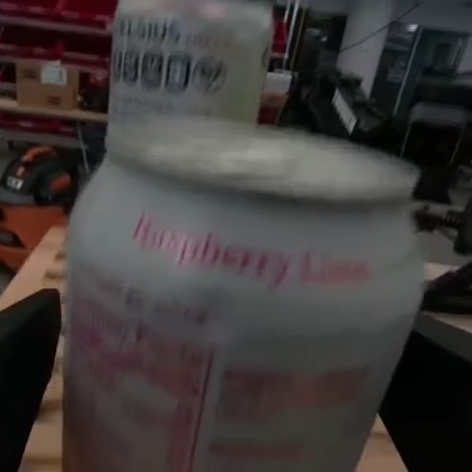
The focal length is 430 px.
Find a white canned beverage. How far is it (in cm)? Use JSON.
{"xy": [245, 269], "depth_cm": 5.5}
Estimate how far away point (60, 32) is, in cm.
355.6
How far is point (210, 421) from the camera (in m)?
0.062
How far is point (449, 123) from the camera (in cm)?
37.1
